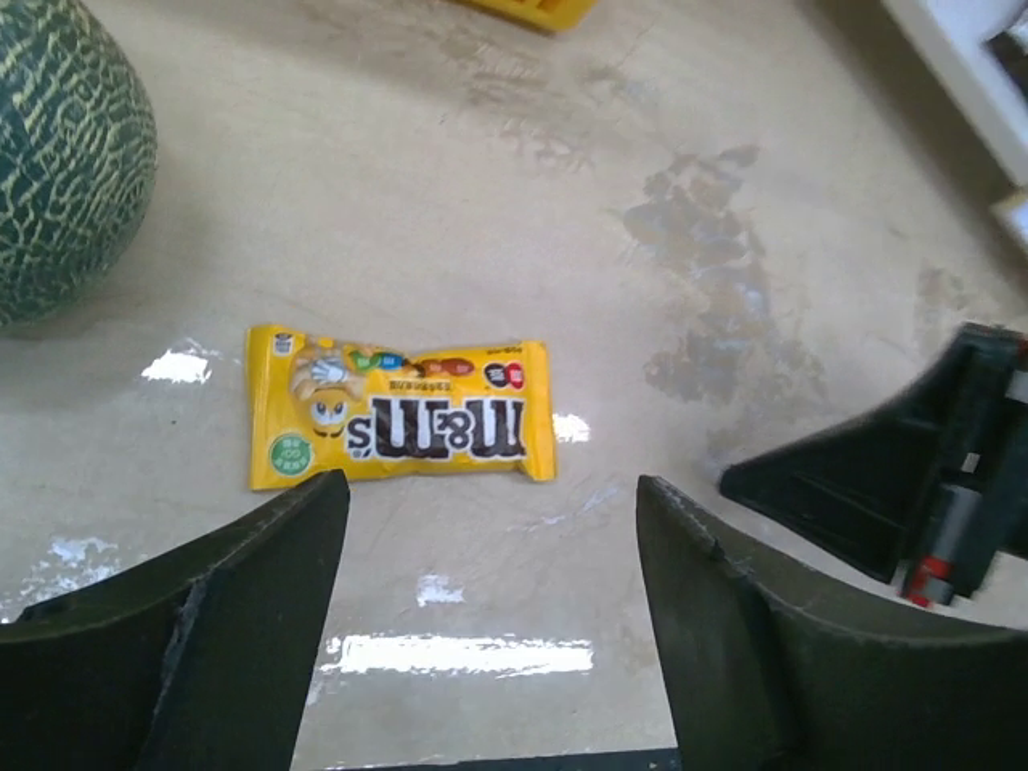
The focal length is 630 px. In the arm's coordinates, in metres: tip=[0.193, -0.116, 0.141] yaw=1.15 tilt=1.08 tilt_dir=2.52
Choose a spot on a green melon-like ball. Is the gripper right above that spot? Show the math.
Green melon-like ball: at (76, 116)
Spot straight below the gripper: (394, 504)
Gap right in the image ≈ -0.103 m
Gap up in the image ≈ 0.095 m
Image right, in the arm's axes = (cos(yaw), sin(yaw)) = (cos(1.15), sin(1.15)) = (0.408, 0.913)
Image up, in the arm's axes = (-sin(yaw), cos(yaw)) = (-0.913, 0.408)
Move = gap right × image right + gap up × image up = -0.103 × (0.408, 0.913) + 0.095 × (-0.913, 0.408) = (-0.129, -0.055) m
Goal = tip + move = (0.193, -0.116) + (-0.129, -0.055) = (0.064, -0.171) m
Length of the move = √((-0.129)² + (-0.055)²) = 0.140 m
Lined up (within 0.02 m)? 0.140 ≥ 0.02, so no
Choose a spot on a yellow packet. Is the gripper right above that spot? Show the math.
Yellow packet: at (365, 410)
Spot straight below the gripper: (394, 504)
Gap right in the image ≈ -0.017 m
Gap up in the image ≈ 0.037 m
Image right, in the arm's axes = (cos(yaw), sin(yaw)) = (cos(1.15), sin(1.15)) = (0.408, 0.913)
Image up, in the arm's axes = (-sin(yaw), cos(yaw)) = (-0.913, 0.408)
Move = gap right × image right + gap up × image up = -0.017 × (0.408, 0.913) + 0.037 × (-0.913, 0.408) = (-0.041, 0.000) m
Goal = tip + move = (0.193, -0.116) + (-0.041, 0.000) = (0.152, -0.116) m
Length of the move = √((-0.041)² + 0.000²) = 0.041 m
Lined up (within 0.02 m)? 0.041 ≥ 0.02, so no
